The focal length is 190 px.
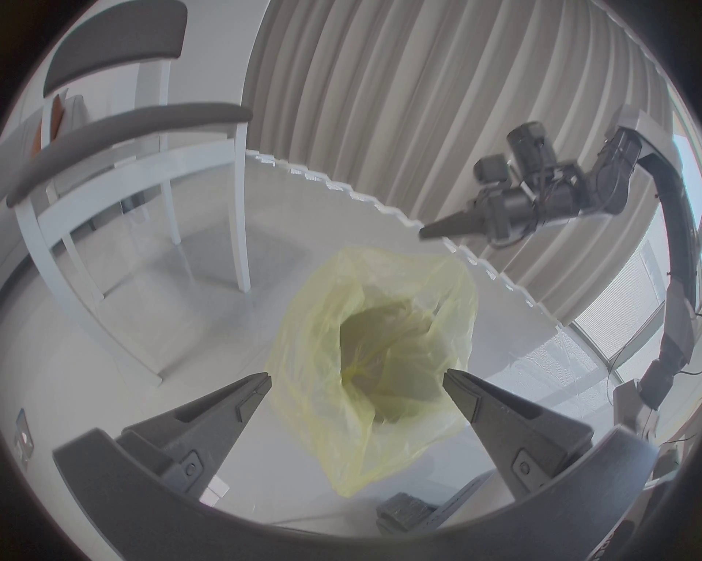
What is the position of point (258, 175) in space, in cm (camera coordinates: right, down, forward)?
(-67.8, -77.4, 119.2)

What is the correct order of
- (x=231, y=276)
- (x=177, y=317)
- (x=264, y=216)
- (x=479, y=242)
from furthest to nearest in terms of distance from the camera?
1. (x=479, y=242)
2. (x=264, y=216)
3. (x=231, y=276)
4. (x=177, y=317)

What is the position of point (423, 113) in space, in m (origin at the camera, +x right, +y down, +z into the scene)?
(0.436, -1.001, 0.855)

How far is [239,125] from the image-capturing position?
0.761 feet

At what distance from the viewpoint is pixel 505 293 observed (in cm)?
101.1

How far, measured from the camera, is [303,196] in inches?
42.99

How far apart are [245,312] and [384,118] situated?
132.7 cm

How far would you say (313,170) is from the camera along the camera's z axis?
1.42m

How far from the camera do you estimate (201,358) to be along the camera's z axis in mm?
352

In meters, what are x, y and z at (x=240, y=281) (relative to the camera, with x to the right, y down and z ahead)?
(-0.313, 0.003, 0.493)

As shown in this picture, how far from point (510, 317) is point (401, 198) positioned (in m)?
1.04

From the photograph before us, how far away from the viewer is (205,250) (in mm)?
578

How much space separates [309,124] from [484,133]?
1.25 m

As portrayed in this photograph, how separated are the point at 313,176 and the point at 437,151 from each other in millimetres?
969

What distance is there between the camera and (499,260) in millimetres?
1086

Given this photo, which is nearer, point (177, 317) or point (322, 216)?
point (177, 317)

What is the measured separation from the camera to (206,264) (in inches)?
21.10

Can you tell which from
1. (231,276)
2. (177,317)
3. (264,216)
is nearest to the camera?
(177,317)

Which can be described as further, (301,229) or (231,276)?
(301,229)

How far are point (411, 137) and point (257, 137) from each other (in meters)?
1.45

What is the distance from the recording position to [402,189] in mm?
1226

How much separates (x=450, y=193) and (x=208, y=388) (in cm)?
141.1

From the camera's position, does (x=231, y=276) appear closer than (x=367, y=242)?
Yes
